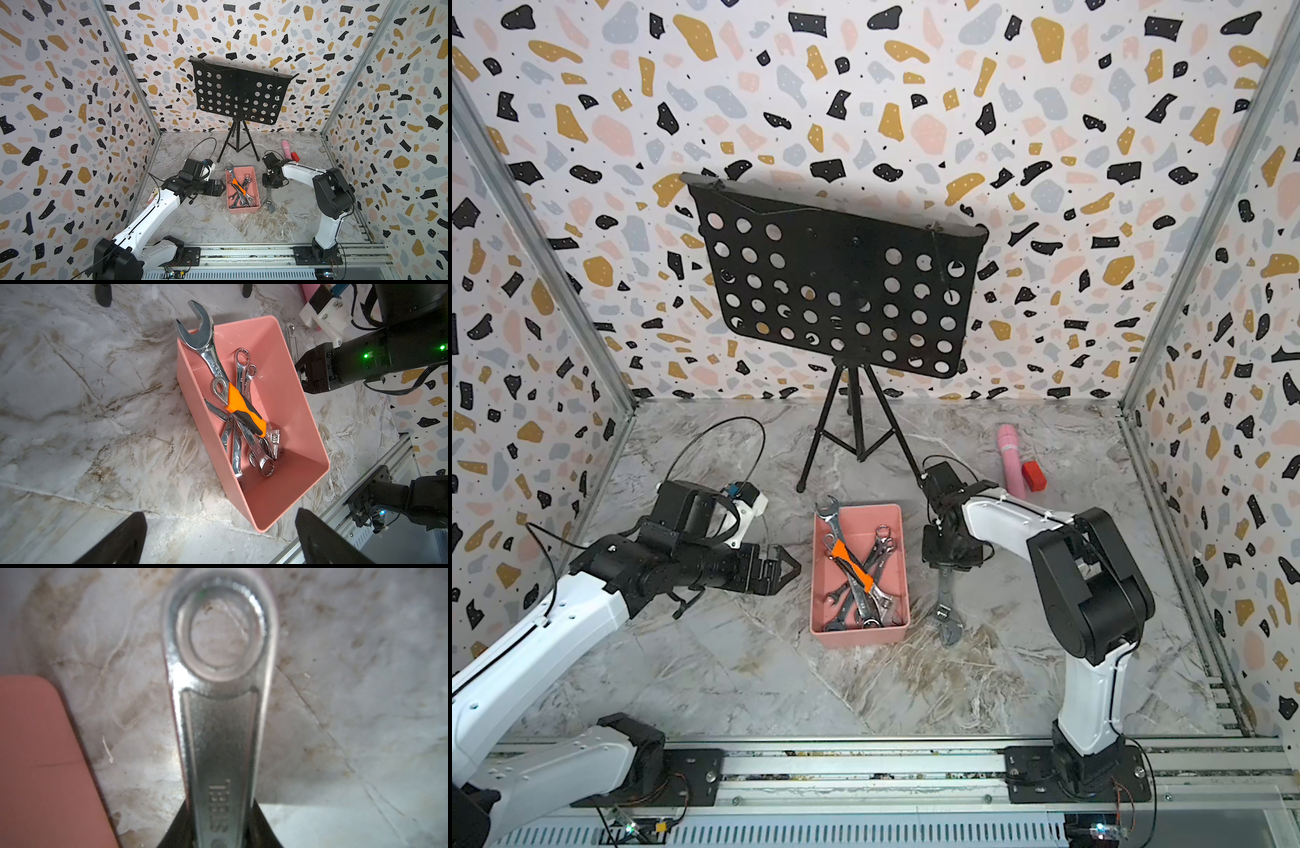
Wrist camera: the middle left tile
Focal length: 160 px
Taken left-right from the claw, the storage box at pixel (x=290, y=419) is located 0.117 meters to the right.
